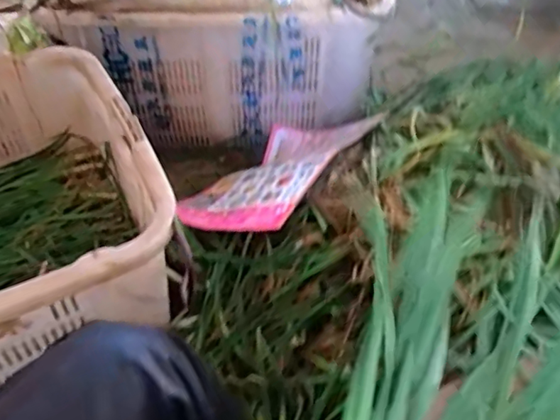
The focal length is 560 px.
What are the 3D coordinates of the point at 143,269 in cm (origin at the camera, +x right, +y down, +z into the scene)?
(-15.4, 6.6, 63.9)

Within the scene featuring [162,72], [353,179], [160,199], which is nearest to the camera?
[160,199]

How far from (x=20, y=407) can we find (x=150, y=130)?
83.2cm

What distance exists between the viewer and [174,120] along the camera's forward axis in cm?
113.6

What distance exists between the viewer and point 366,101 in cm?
140.8

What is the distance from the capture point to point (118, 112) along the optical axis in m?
0.763

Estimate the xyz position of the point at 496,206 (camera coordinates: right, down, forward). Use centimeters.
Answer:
(32.1, -0.5, 82.7)

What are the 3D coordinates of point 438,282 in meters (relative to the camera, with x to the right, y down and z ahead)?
(0.135, 0.061, 0.478)

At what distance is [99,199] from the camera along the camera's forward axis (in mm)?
913

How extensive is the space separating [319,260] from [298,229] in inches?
2.49

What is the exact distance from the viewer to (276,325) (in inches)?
31.33

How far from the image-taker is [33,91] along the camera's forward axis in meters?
0.895

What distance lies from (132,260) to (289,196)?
0.290m

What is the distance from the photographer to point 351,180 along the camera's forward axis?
0.836 m

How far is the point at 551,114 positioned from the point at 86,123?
0.801m

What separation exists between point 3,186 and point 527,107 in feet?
2.844

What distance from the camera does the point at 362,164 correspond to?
85.6 centimetres

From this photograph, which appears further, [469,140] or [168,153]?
[168,153]

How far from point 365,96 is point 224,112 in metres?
0.440

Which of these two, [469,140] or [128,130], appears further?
[469,140]

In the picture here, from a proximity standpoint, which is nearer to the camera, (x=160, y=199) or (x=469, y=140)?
(x=160, y=199)

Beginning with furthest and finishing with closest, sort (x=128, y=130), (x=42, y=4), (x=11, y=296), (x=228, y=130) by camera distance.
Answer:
(x=228, y=130), (x=42, y=4), (x=128, y=130), (x=11, y=296)

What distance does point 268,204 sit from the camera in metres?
0.850
